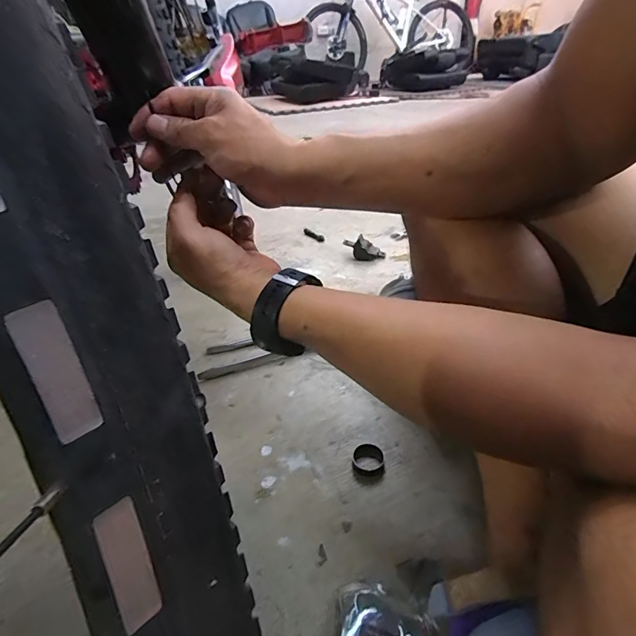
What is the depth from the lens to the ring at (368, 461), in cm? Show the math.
Edge pixels: (368, 443), (368, 478)
True size parallel to the image plane ≈ 3.4 cm
Size in pixels = 478 − 443 = 35 px
Focal length ≈ 400 px
Depth = focal length × true size ÷ size in pixels = 400 × 3.4 ÷ 35 = 38.9 cm
